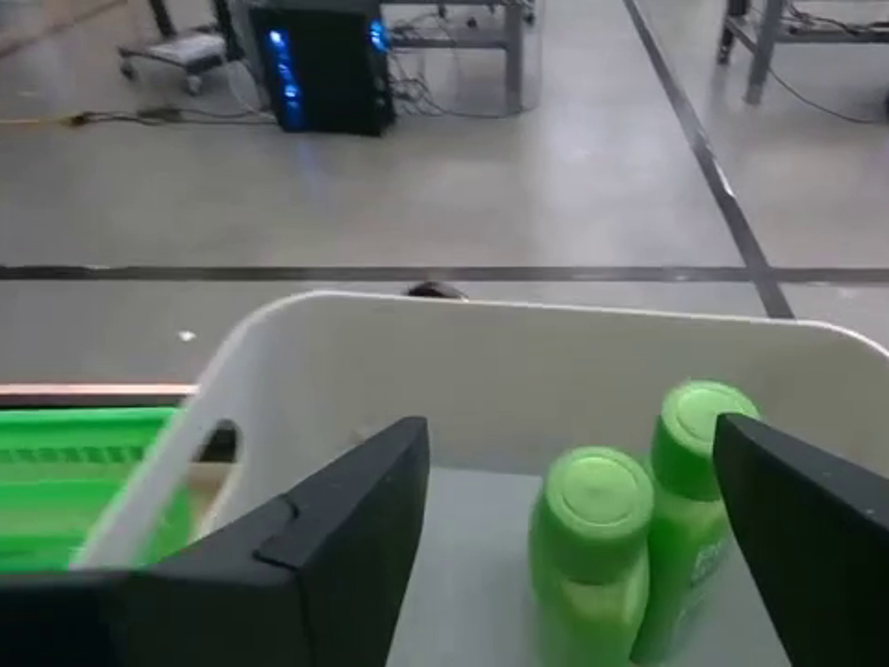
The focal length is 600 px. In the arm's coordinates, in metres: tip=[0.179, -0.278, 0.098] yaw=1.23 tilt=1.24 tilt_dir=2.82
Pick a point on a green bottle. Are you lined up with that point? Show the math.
Green bottle: pixel (593, 510)
Going straight down, the gripper lands at: (582, 488)
Offset right in the picture: about 0.003 m
Offset up in the picture: about -0.004 m
Picture right, in the arm's axes = (cos(yaw), sin(yaw)) = (cos(1.23), sin(1.23)) = (0.334, 0.942)
Picture up, in the arm's axes = (-sin(yaw), cos(yaw)) = (-0.942, 0.334)
Move = offset right * picture right + offset up * picture up = 0.003 * (0.334, 0.942) + (-0.004) * (-0.942, 0.334) = (0.005, 0.001) m
Goal = tip + move = (0.179, -0.278) + (0.005, 0.001) = (0.184, -0.277) m
Distance to move = sqrt(0.005^2 + 0.001^2) = 0.005 m
Lined up (within 0.02 m)? 0.005 < 0.02, so yes
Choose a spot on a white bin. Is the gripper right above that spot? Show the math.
White bin: pixel (532, 380)
Going straight down, the gripper lands at: (582, 488)
Offset right in the picture: about -0.011 m
Offset up in the picture: about 0.077 m
Picture right, in the arm's axes = (cos(yaw), sin(yaw)) = (cos(1.23), sin(1.23)) = (0.334, 0.942)
Picture up, in the arm's axes = (-sin(yaw), cos(yaw)) = (-0.942, 0.334)
Move = offset right * picture right + offset up * picture up = -0.011 * (0.334, 0.942) + 0.077 * (-0.942, 0.334) = (-0.076, 0.015) m
Goal = tip + move = (0.179, -0.278) + (-0.076, 0.015) = (0.103, -0.263) m
Distance to move = sqrt((-0.076)^2 + 0.015^2) = 0.077 m
Lined up (within 0.02 m)? 0.077 >= 0.02, so no
